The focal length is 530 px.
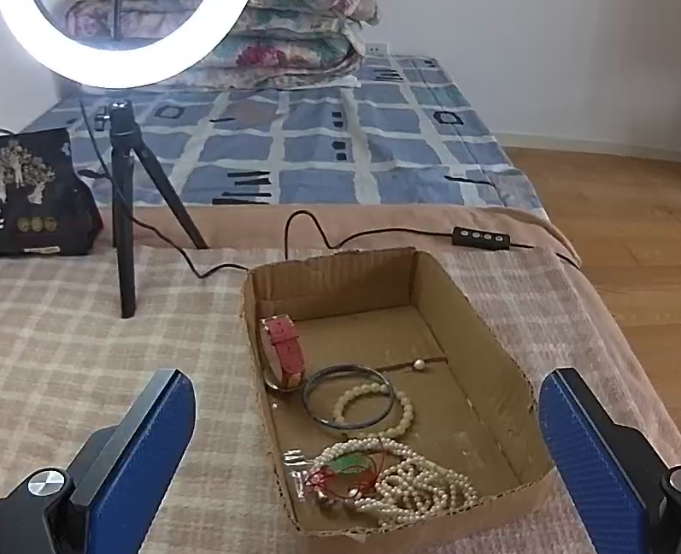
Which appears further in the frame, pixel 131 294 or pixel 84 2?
pixel 84 2

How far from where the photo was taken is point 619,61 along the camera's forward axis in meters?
1.551

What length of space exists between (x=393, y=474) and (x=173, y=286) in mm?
301

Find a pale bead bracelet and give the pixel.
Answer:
[378, 408]

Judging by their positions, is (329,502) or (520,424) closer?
(329,502)

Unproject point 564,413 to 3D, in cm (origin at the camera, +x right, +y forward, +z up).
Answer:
(4.6, 10.1, -2.9)

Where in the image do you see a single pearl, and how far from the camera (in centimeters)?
[421, 365], 43.2 centimeters

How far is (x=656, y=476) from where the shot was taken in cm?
7.3

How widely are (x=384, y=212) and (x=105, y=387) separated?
1.310ft

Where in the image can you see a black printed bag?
[7, 201]

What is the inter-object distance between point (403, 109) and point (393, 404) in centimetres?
82.3

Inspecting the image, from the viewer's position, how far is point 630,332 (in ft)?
3.158

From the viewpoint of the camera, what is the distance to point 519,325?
0.481 metres

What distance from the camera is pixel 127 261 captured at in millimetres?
489

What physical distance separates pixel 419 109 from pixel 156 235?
2.291 ft

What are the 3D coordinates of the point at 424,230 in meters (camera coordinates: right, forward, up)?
(0.101, 0.626, 0.056)

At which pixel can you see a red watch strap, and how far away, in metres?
(284, 342), 0.379 metres

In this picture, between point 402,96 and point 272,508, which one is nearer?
point 272,508

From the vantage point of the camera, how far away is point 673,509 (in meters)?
0.066

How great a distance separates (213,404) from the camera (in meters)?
0.401

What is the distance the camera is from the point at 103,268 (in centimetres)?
54.3

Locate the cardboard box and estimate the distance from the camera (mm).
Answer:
(515,402), 356 mm
